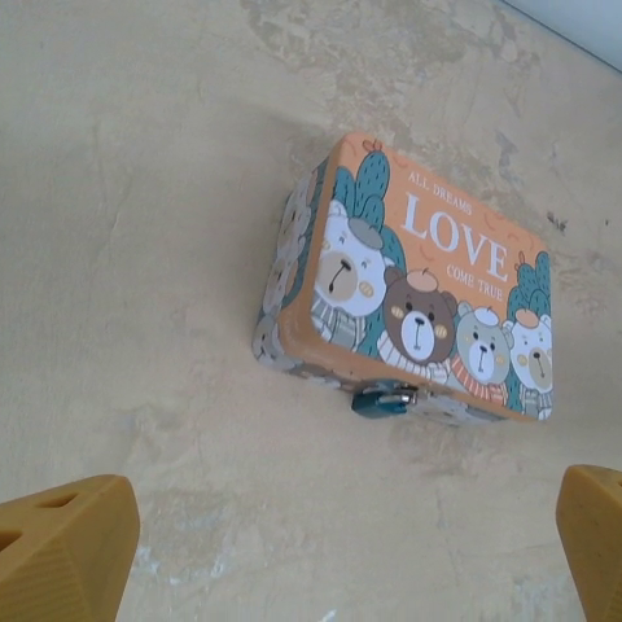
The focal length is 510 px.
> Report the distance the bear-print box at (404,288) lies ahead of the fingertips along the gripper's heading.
18cm
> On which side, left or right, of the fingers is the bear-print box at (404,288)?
Right
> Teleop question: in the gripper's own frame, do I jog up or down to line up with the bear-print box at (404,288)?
Down
